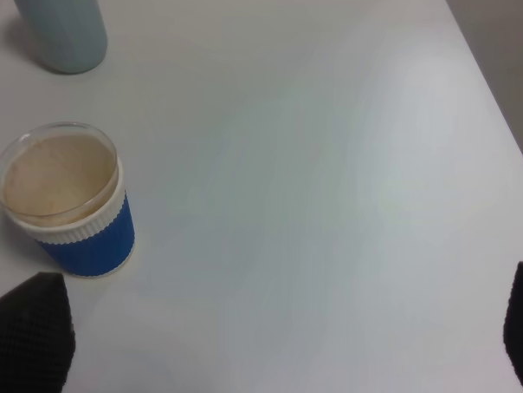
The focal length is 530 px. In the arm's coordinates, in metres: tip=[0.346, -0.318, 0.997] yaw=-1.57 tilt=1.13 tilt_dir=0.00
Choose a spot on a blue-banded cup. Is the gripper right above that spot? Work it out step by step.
Blue-banded cup: at (71, 204)
Where the gripper would land: below the picture
Error right in the picture ≈ -0.119 m
Error up in the picture ≈ 0.146 m
Picture right, in the arm's axes = (cos(yaw), sin(yaw)) = (cos(-1.57), sin(-1.57)) = (0.001, -1.000)
Picture up, in the arm's axes = (-sin(yaw), cos(yaw)) = (1.000, 0.001)
Move = error right × picture right + error up × picture up = -0.119 × (0.001, -1.000) + 0.146 × (1.000, 0.001) = (0.146, 0.119) m
Target = tip + move = (0.346, -0.318) + (0.146, 0.119) = (0.492, -0.199) m
Distance to move = √(0.146² + 0.119²) = 0.188 m
Lined up (within 0.02 m)? 0.188 ≥ 0.02, so no
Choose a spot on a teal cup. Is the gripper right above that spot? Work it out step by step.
Teal cup: at (58, 20)
Where the gripper would land: below the picture
Error right in the picture ≈ -0.179 m
Error up in the picture ≈ 0.350 m
Picture right, in the arm's axes = (cos(yaw), sin(yaw)) = (cos(-1.57), sin(-1.57)) = (0.001, -1.000)
Picture up, in the arm's axes = (-sin(yaw), cos(yaw)) = (1.000, 0.001)
Move = error right × picture right + error up × picture up = -0.179 × (0.001, -1.000) + 0.350 × (1.000, 0.001) = (0.350, 0.179) m
Target = tip + move = (0.346, -0.318) + (0.350, 0.179) = (0.696, -0.139) m
Distance to move = √(0.350² + 0.179²) = 0.393 m
Lined up (within 0.02 m)? 0.393 ≥ 0.02, so no
